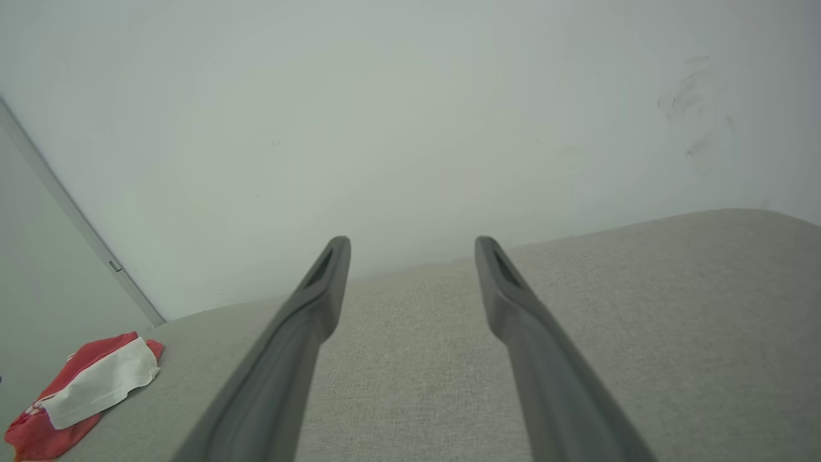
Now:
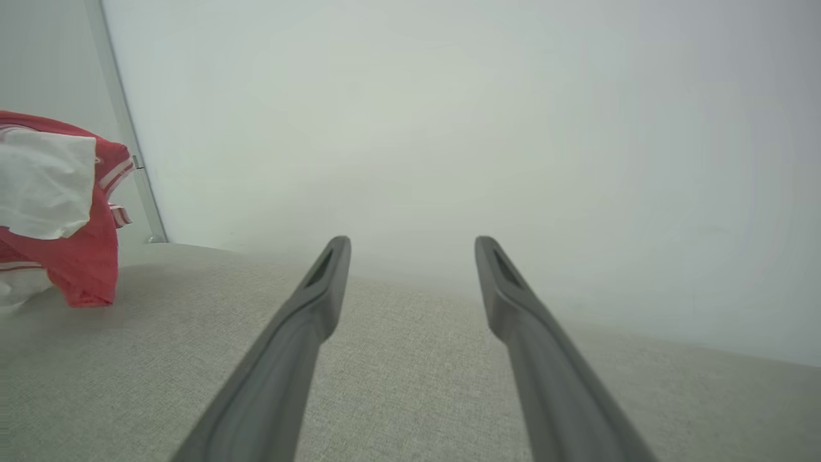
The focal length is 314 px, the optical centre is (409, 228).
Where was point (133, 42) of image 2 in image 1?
[72, 164]
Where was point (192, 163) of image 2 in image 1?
[164, 248]
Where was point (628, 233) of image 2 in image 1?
[517, 174]
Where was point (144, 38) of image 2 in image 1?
[81, 158]
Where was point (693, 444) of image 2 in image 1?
[554, 293]
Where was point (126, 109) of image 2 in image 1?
[86, 223]
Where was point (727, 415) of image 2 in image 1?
[579, 269]
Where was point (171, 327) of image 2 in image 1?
[208, 365]
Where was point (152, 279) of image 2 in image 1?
[176, 345]
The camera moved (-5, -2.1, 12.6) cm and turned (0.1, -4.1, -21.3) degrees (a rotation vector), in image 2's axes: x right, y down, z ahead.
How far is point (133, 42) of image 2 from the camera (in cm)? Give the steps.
In image 1: (72, 164)
Lens distortion: too large to triangulate
Depth by eye ≈ 70.4 cm
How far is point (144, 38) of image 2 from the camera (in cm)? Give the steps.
In image 1: (81, 158)
Lens distortion: too large to triangulate
Depth by eye ≈ 68.8 cm
